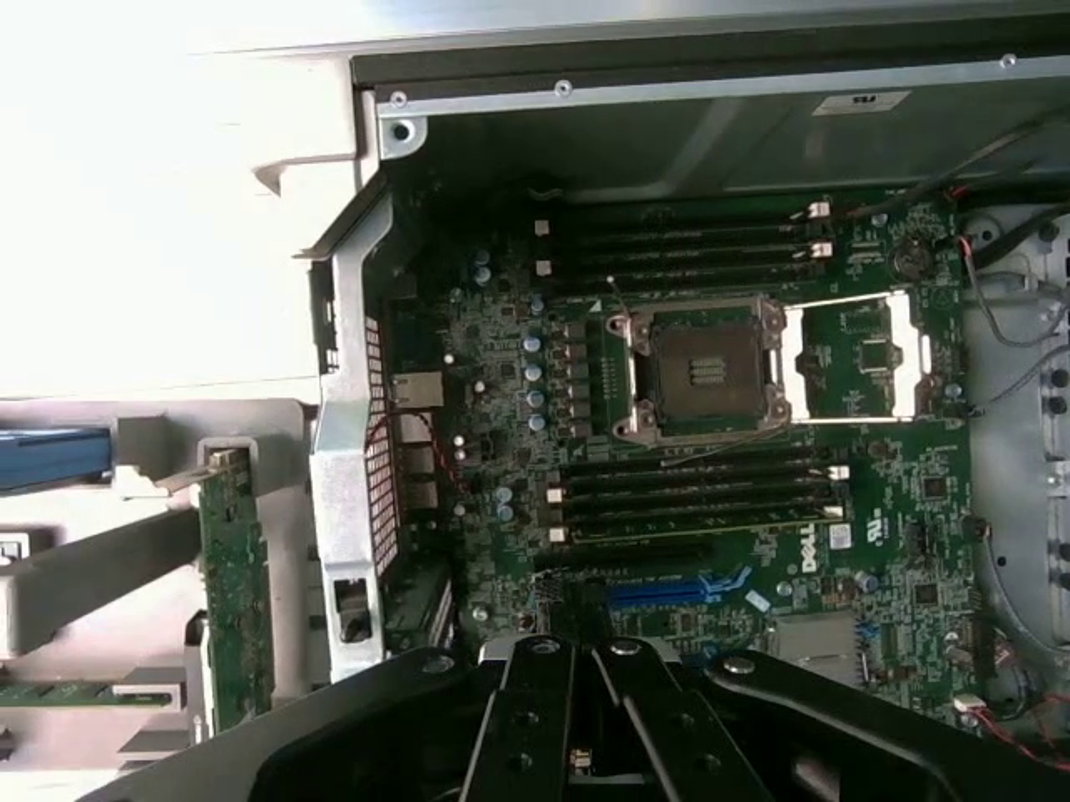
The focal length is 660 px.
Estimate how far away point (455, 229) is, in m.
0.344
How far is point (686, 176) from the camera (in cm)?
31.6
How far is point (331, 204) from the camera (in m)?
0.201
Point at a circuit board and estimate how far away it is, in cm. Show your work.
Pixel: (689, 425)
Opposite edges: (407, 479), (969, 453)
Span in the image = sqrt((969 - 407)^2 + (479 - 453)^2) = 563 px
Real span ≈ 30.0 cm
Depth = focal length * real span / span in the image = 660 * 30.0 / 563 = 35.2 cm
